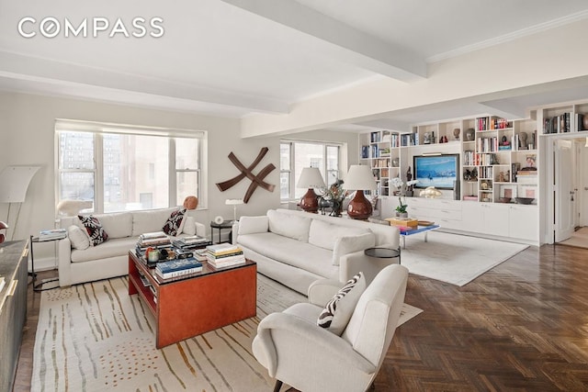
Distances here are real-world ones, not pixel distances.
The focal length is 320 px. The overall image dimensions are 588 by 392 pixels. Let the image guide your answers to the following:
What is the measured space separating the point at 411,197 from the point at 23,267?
7365 millimetres

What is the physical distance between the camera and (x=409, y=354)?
239cm

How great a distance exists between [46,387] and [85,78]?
3070mm

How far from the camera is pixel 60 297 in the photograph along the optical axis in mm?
3477

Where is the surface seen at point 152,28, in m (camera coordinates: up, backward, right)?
(1.39, -2.64, -1.18)

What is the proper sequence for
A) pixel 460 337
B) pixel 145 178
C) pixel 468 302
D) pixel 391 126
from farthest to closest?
1. pixel 391 126
2. pixel 145 178
3. pixel 468 302
4. pixel 460 337

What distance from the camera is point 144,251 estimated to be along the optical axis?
133 inches

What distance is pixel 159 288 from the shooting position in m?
2.49

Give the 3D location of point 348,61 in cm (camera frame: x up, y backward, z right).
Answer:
(122, -289, 50)

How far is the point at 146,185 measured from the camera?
5.68 m

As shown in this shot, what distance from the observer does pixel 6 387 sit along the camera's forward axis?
173 centimetres

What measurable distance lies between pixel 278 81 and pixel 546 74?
2772mm

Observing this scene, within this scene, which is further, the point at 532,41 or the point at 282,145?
the point at 282,145

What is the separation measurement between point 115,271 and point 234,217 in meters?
2.44

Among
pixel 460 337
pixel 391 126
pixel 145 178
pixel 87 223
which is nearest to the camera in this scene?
pixel 460 337

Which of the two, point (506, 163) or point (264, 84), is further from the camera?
point (506, 163)

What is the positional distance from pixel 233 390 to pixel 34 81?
4.11 m

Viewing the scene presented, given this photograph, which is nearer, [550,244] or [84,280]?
[84,280]

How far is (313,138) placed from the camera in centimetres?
791

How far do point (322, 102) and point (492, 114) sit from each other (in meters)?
3.38

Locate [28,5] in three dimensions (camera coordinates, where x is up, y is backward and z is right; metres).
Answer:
(1.37, -2.29, -1.91)

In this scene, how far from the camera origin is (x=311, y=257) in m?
3.58

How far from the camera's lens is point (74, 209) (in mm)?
4660
